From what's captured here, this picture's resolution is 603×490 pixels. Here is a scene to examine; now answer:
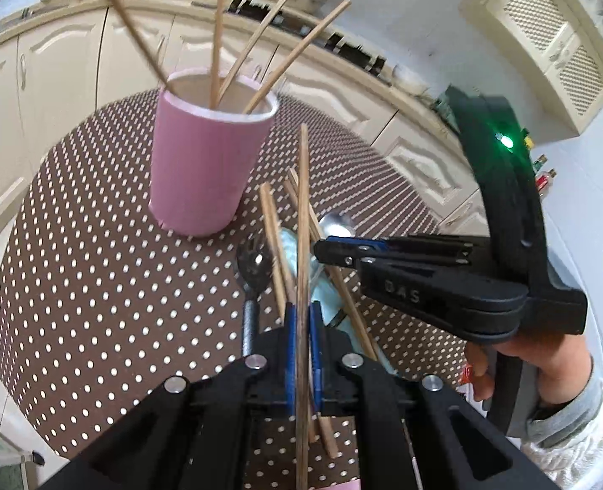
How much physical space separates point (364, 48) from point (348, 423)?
0.98m

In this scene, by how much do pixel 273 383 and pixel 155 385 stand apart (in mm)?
102

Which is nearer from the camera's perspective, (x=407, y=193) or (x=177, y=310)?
(x=177, y=310)

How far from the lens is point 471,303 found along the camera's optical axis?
0.231ft

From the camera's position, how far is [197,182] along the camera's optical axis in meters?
0.15

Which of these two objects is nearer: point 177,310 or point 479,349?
point 479,349

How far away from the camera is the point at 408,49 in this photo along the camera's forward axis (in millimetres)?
870

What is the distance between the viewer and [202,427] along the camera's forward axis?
50mm

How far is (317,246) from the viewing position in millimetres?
164

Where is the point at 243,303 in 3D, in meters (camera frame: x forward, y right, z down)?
(0.183, -0.042, 0.042)

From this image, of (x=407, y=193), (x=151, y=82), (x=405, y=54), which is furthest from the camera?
(x=405, y=54)

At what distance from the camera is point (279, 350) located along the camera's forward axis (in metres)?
0.09

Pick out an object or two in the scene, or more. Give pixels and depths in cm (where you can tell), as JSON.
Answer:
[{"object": "dark wooden chopstick", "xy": [303, 225]}, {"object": "dotted round table", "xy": [87, 258], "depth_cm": 14.1}, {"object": "pink cup", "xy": [205, 161], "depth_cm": 14.2}]

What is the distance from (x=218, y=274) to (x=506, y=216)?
0.18 metres

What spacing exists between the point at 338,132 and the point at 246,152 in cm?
33.7

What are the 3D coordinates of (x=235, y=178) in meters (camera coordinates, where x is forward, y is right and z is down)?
(0.169, -0.045, -0.045)

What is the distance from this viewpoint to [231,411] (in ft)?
0.19

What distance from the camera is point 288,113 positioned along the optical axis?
0.40 metres
